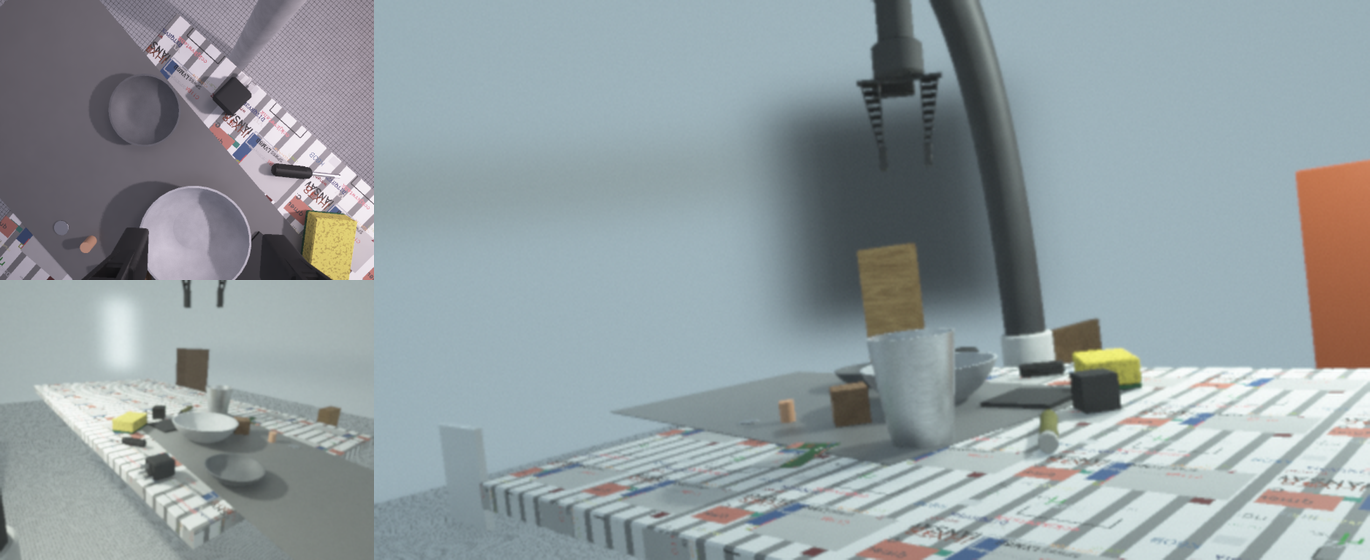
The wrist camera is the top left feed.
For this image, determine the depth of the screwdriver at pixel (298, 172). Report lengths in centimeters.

Approx. 38.3 cm.

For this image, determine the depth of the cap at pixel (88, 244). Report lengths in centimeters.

Approx. 39.7 cm.

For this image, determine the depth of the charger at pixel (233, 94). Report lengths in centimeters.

Approx. 36.3 cm.

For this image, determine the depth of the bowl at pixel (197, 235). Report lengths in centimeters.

Approx. 41.0 cm.

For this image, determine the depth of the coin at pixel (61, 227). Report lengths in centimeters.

Approx. 42.0 cm.

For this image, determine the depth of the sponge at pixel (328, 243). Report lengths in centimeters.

Approx. 37.3 cm.

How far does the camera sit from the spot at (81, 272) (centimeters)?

Approx. 42.6 cm.

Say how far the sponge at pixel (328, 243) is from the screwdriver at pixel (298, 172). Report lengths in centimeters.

Approx. 11.2 cm.

